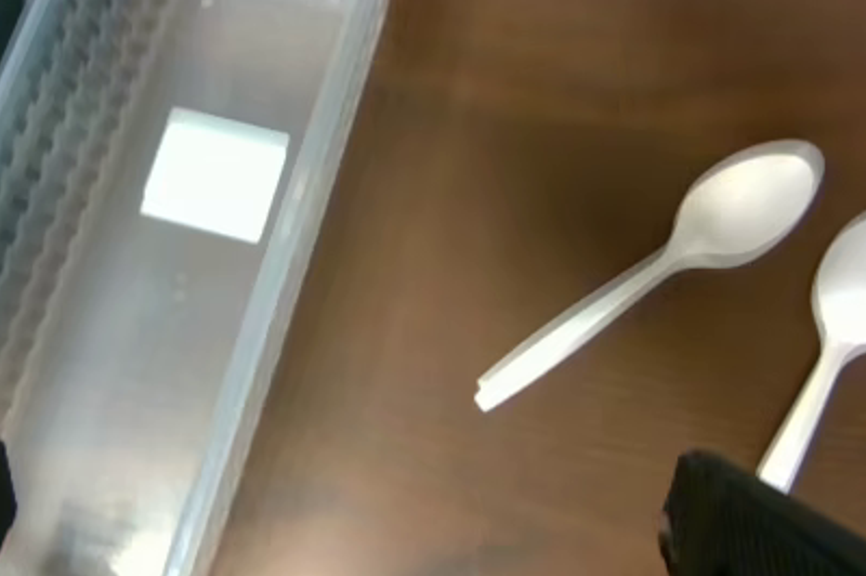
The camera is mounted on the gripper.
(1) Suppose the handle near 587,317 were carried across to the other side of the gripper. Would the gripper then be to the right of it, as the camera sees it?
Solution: yes
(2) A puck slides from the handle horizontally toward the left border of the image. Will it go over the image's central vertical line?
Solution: yes
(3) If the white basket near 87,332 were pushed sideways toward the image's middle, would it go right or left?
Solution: right
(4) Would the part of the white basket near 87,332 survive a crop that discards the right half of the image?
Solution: yes
